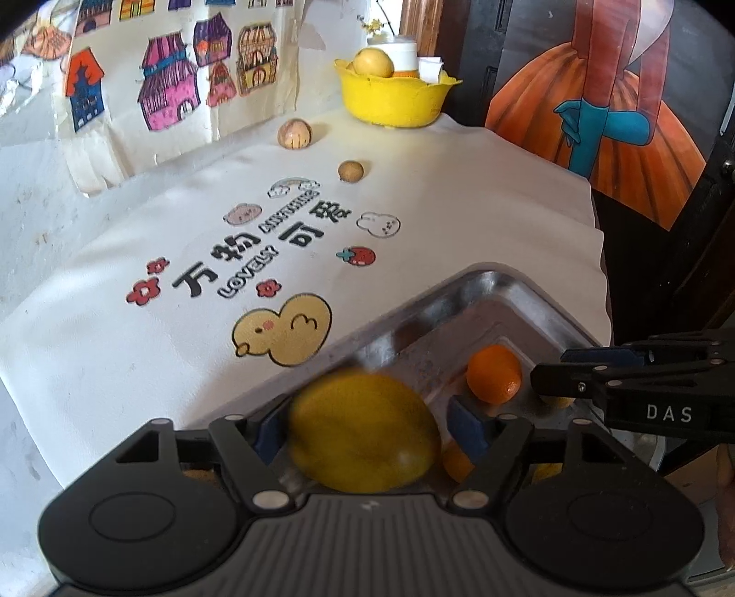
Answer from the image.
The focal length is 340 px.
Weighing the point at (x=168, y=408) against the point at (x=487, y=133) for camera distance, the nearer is the point at (x=168, y=408).
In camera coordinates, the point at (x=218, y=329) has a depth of 216mm.
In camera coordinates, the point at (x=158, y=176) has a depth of 311mm.
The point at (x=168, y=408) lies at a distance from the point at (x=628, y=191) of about 1001mm.
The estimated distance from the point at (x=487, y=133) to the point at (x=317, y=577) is 684mm.
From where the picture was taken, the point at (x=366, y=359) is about 191mm away.
